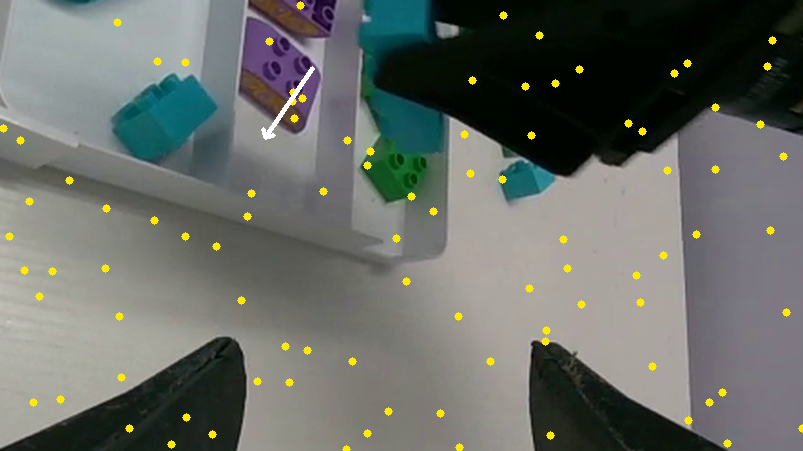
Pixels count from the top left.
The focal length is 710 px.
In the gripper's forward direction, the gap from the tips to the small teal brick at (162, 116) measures 0.162 m.
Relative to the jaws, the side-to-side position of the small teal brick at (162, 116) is 0.102 m to the left.
